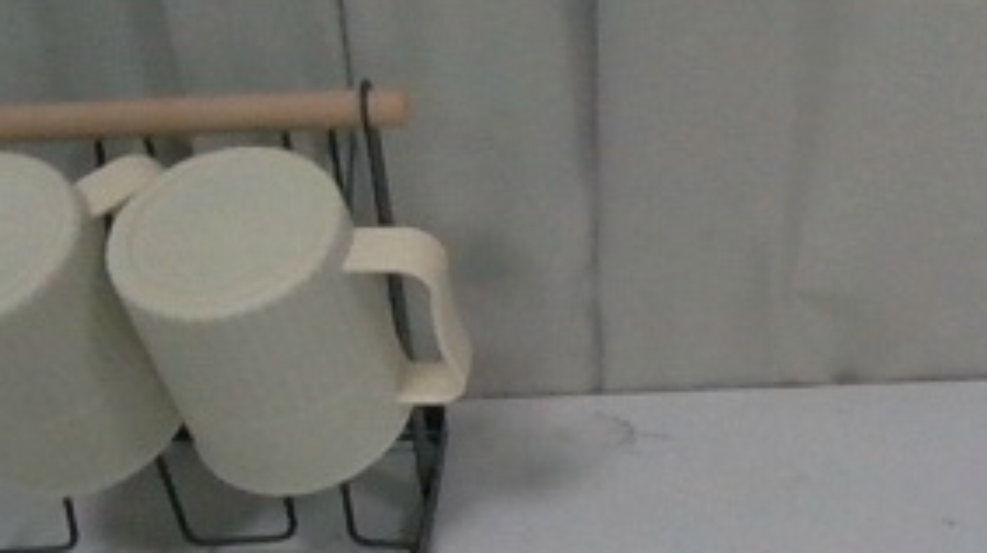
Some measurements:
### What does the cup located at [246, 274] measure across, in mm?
96

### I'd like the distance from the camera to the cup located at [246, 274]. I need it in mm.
420

